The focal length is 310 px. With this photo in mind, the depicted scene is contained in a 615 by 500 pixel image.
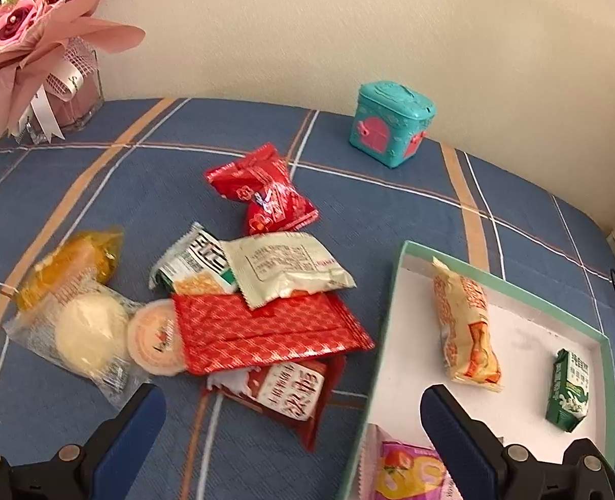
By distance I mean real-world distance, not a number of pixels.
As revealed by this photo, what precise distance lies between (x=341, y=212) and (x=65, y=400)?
28.2cm

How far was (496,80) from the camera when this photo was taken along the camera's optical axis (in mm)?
368

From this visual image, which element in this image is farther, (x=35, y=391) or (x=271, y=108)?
(x=271, y=108)

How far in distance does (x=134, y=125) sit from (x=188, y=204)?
21.1 cm

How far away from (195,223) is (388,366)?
18.3cm

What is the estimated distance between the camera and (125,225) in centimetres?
25.5

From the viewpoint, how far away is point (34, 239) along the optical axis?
0.231 metres

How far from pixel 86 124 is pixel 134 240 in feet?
1.014

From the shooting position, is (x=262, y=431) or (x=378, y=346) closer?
(x=262, y=431)

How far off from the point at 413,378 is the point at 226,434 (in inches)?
5.29

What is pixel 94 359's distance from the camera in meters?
0.144

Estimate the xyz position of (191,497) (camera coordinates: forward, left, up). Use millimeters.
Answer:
(133, 69, -145)

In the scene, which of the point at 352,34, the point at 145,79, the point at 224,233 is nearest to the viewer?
the point at 224,233

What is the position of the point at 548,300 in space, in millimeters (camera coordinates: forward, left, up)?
(272, -273, -44)

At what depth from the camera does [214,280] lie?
20.3 cm

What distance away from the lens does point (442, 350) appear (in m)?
0.217

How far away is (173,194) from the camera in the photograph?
0.933ft

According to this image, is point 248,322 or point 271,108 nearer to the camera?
point 248,322

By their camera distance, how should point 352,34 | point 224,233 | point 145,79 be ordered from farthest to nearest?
point 145,79
point 352,34
point 224,233

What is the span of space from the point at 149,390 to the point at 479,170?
0.484 metres

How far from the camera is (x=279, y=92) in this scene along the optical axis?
0.452 m

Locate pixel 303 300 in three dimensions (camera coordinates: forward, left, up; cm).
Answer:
(21.4, 0.3, -3.5)

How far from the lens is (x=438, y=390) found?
0.093 meters
